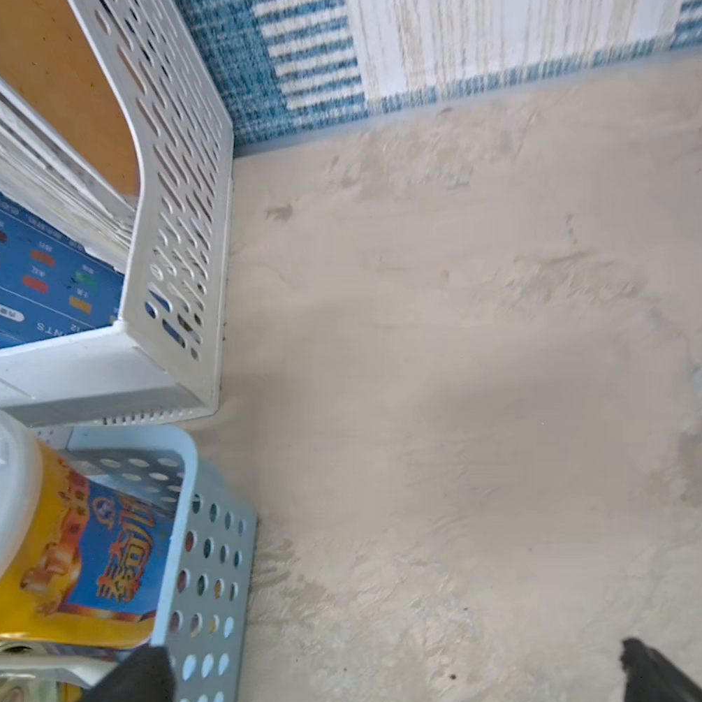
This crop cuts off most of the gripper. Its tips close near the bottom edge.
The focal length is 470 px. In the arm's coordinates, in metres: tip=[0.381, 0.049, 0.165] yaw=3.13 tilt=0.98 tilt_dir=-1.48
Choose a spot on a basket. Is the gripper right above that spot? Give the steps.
Basket: at (135, 371)
Where the gripper would land: (447, 686)
Gap right in the picture ≈ -0.157 m
Gap up in the picture ≈ 0.137 m
Picture right, in the arm's axes = (cos(yaw), sin(yaw)) = (cos(3.13), sin(3.13)) = (-1.000, 0.012)
Picture up, in the arm's axes = (-sin(yaw), cos(yaw)) = (-0.012, -1.000)
Move = gap right * picture right + gap up * picture up = -0.157 * (-1.000, 0.012) + 0.137 * (-0.012, -1.000) = (0.155, -0.139) m
Goal = tip + move = (0.381, 0.049) + (0.155, -0.139) = (0.536, -0.090) m
Distance to move = sqrt(0.155^2 + (-0.139)^2) = 0.208 m
Lined up (within 0.02 m)? 0.208 >= 0.02, so no
